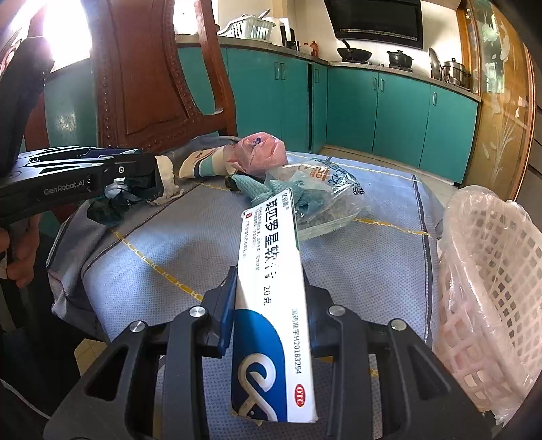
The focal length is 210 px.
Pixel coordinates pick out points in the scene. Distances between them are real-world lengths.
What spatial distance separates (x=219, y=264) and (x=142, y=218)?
0.500 feet

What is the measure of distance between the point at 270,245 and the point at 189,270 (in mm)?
99

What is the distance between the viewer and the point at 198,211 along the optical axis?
25.3cm

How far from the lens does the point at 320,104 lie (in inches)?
53.42

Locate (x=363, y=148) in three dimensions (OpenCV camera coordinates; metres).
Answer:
(0.777, -0.579, 1.506)

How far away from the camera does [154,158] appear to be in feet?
0.478

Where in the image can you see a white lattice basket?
(491, 288)

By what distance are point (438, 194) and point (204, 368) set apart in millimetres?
1558

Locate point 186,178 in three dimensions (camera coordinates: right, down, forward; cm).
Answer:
(-13.6, -6.7, 32.2)

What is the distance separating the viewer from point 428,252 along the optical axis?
15.1 cm

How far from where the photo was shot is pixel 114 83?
18.8 cm

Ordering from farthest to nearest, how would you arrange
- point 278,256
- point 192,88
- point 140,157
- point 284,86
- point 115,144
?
point 284,86 → point 192,88 → point 115,144 → point 140,157 → point 278,256

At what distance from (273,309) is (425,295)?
0.126 m

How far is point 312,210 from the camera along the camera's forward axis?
187 millimetres

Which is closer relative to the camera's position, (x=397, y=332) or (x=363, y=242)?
(x=397, y=332)

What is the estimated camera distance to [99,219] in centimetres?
13.6

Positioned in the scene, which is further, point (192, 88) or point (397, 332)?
point (192, 88)

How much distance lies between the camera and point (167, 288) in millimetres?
155
